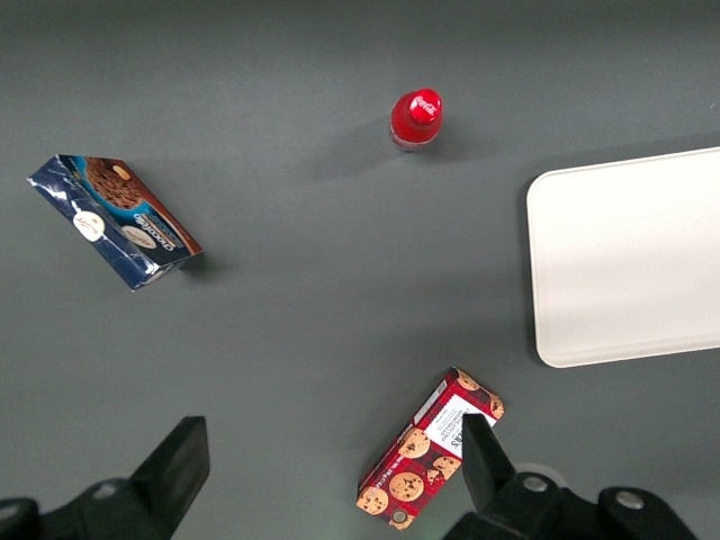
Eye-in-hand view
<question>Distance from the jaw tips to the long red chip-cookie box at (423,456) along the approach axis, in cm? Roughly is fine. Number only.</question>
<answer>36</answer>
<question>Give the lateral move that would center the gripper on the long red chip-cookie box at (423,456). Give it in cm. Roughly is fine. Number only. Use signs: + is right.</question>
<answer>+9</answer>
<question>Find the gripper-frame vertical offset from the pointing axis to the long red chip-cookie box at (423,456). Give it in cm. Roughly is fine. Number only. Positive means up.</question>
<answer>-24</answer>
